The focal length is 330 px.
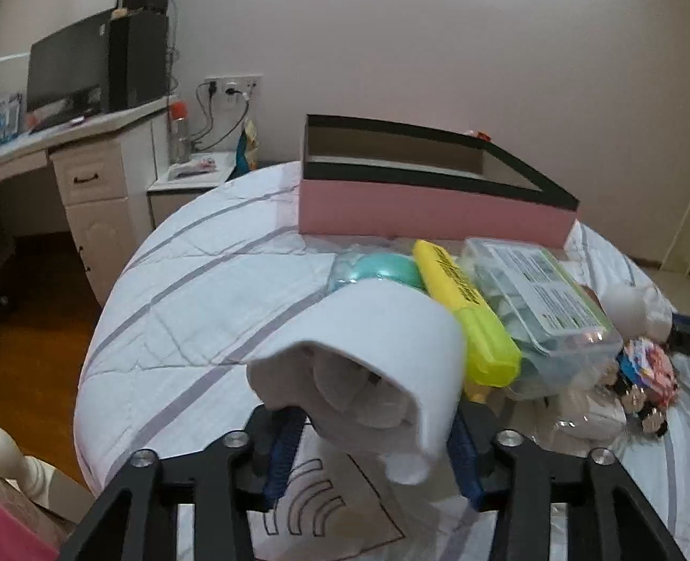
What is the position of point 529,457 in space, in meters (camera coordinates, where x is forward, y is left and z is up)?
(0.062, -0.044, -0.043)

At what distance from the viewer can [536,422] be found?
0.133 metres

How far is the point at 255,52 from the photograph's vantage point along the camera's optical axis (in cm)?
106.5

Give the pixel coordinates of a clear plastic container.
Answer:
[542,303]

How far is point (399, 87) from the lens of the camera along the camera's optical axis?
1.219m

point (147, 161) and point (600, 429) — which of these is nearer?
point (600, 429)

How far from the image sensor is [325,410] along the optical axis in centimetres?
10.3

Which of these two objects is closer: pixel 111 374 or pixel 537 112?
pixel 111 374

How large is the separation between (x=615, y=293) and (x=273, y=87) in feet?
4.500

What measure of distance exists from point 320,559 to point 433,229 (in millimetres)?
251

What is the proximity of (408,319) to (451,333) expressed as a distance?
17 millimetres

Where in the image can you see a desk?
[84,154]

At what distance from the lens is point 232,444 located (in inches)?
2.88

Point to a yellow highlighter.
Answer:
[462,314]

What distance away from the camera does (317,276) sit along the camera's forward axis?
0.213 m

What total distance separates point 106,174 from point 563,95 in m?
2.023

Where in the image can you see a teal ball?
(377,271)

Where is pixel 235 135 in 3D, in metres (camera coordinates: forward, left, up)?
(1.256, 0.474, 0.619)

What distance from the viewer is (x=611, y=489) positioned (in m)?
0.044

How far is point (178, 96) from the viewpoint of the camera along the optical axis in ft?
3.668

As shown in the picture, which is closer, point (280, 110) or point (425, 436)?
point (425, 436)
